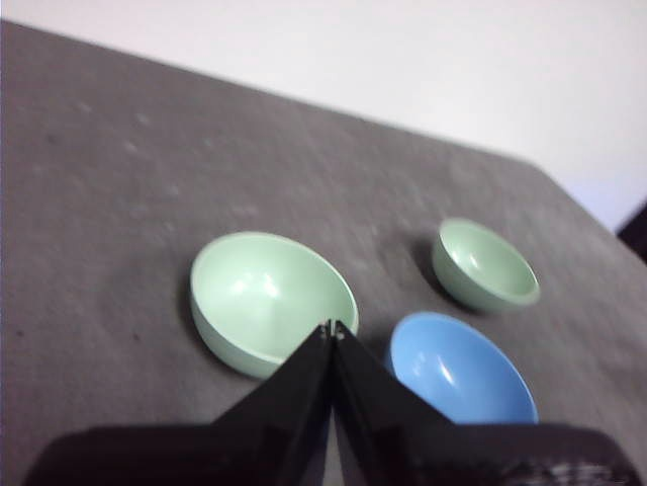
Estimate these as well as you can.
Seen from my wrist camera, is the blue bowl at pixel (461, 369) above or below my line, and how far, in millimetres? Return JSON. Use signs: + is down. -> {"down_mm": 191}
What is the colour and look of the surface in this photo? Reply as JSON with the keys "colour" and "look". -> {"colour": "dark grey-brown", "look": "speckled with pale flecks"}
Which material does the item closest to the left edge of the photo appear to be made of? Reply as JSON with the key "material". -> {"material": "plastic"}
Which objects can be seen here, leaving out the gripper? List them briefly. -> two pale green bowls, one blue bowl
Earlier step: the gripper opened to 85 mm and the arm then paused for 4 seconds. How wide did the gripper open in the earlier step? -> The gripper opened to 85 mm.
